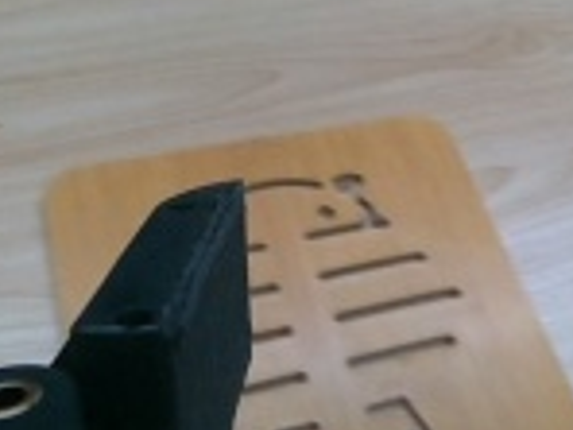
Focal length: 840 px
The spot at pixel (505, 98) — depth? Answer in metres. 0.32 metres
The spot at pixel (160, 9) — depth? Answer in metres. 0.33 metres
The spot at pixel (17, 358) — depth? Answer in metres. 0.24 metres
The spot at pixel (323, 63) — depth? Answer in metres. 0.32 metres
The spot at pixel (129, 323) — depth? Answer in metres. 0.08 metres
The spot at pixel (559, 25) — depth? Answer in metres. 0.34 metres
